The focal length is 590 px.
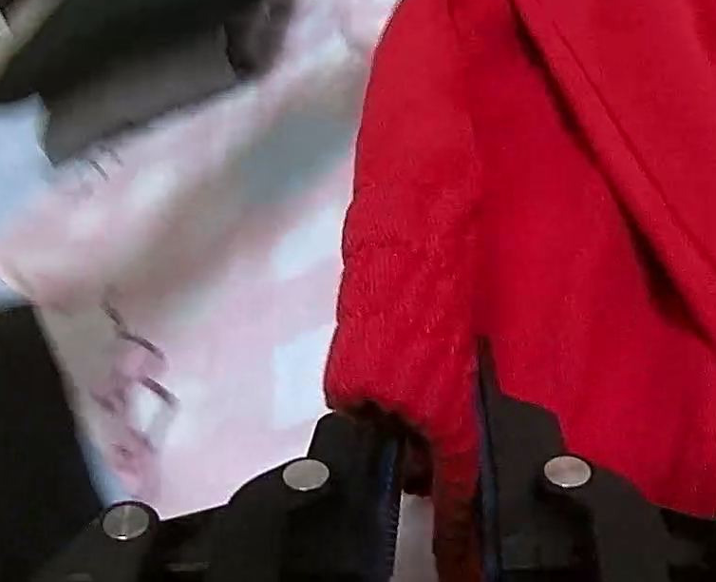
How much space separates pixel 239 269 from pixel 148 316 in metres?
0.06

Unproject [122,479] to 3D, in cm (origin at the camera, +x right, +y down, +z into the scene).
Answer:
(-10.2, 8.2, 23.0)

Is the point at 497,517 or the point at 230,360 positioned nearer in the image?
the point at 497,517

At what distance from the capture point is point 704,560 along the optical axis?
0.202 feet

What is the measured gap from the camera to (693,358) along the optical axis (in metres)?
0.13

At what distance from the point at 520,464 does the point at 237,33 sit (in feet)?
1.40

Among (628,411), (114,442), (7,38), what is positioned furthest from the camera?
(7,38)

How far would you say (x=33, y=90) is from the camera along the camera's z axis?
444mm

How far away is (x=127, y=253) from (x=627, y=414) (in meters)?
0.30

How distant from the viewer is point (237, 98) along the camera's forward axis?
0.42 meters

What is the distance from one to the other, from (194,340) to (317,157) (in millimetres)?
124

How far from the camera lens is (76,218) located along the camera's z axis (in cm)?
42.0

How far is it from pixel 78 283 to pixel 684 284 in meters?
0.34

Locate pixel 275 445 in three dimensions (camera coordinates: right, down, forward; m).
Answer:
(-0.031, 0.057, 0.209)

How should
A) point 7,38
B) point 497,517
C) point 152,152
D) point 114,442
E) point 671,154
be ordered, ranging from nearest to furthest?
1. point 497,517
2. point 671,154
3. point 114,442
4. point 152,152
5. point 7,38

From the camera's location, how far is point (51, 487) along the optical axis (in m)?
0.24

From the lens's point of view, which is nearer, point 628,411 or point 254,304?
point 628,411

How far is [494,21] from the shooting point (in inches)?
8.64

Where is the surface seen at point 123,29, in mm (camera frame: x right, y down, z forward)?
(-184, -190, 389)

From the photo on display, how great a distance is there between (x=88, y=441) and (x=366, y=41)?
314mm

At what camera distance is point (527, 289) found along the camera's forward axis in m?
0.16

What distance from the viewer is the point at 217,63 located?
413 mm

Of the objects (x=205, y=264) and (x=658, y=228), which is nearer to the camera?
(x=658, y=228)
